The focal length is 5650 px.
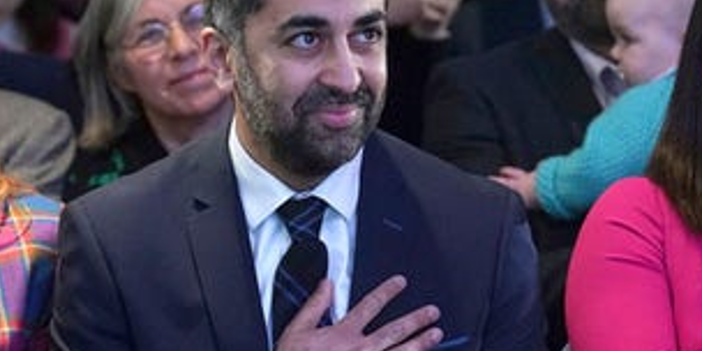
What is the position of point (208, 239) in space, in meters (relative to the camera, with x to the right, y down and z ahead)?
(-0.19, 0.09, 7.67)

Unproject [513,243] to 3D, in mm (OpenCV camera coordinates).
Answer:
(225, 94, 7809)

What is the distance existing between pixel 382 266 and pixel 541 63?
107 inches

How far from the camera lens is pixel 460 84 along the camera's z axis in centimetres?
1029

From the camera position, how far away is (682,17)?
32.1 feet

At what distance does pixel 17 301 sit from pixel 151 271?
1.17 feet

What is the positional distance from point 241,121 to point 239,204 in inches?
5.2

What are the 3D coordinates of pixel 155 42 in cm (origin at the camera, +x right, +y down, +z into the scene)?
(-35, -24, 1021)

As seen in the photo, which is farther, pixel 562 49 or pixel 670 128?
pixel 562 49

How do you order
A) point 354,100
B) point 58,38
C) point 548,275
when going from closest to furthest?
point 354,100 < point 548,275 < point 58,38

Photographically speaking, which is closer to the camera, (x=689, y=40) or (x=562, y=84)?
(x=689, y=40)

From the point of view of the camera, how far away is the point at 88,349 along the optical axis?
299 inches

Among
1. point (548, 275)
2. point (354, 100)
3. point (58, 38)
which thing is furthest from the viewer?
point (58, 38)

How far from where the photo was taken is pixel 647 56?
32.1ft

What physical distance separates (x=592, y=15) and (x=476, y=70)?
0.29 meters

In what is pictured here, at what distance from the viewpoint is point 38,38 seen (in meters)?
12.1

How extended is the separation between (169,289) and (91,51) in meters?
2.83

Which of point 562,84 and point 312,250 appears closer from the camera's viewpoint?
point 312,250

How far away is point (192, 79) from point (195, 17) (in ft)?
0.75

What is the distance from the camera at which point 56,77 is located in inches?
433

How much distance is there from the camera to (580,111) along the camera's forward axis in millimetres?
10246

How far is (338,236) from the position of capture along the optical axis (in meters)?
7.77

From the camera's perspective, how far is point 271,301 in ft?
25.2
